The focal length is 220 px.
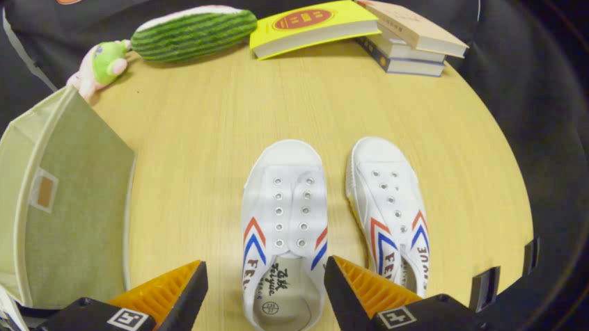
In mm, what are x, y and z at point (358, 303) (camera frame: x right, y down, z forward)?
(35, 78, 88)

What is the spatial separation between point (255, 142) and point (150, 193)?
15.8cm

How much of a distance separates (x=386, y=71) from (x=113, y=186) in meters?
0.53

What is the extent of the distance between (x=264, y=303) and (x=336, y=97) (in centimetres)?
33.8

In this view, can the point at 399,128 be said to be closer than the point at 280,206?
No

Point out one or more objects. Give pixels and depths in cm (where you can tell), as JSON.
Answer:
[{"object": "pale green fabric storage box", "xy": [53, 206]}, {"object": "wooden table", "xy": [227, 130], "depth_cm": 30.4}, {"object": "green striped plush cucumber", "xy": [193, 33], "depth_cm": 33.1}, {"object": "yellow book", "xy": [312, 26], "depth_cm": 35.7}]

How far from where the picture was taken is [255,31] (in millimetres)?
421

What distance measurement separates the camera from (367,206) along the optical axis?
0.21m

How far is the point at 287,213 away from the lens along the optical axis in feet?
0.67

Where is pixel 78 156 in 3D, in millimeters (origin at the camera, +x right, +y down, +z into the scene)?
(-215, -14, 146)

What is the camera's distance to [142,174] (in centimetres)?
25.9

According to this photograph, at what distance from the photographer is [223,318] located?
6.53 inches

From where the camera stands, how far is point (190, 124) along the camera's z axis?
313 mm

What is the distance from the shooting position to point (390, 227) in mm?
195

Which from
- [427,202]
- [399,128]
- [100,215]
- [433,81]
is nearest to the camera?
[100,215]

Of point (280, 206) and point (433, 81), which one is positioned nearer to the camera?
point (280, 206)

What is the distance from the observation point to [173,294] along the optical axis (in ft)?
0.28

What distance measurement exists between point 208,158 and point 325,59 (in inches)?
13.62
